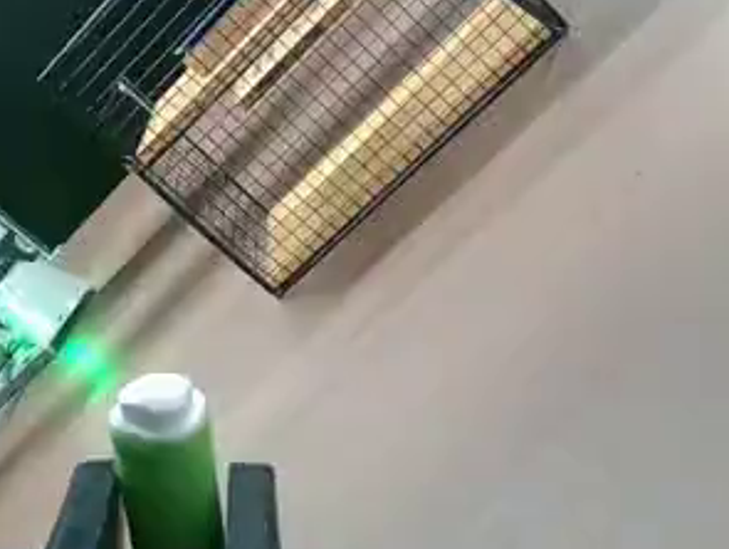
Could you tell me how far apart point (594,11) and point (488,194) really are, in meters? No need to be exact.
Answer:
Roughly 0.17 m.
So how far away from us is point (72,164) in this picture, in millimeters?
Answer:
Roughly 1941 mm.
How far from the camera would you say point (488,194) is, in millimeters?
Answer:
Roughly 604 mm.
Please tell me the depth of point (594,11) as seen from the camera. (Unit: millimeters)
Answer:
Roughly 675 mm.
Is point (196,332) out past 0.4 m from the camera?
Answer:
Yes.
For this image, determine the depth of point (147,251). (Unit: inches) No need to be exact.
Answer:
Roughly 50 in.
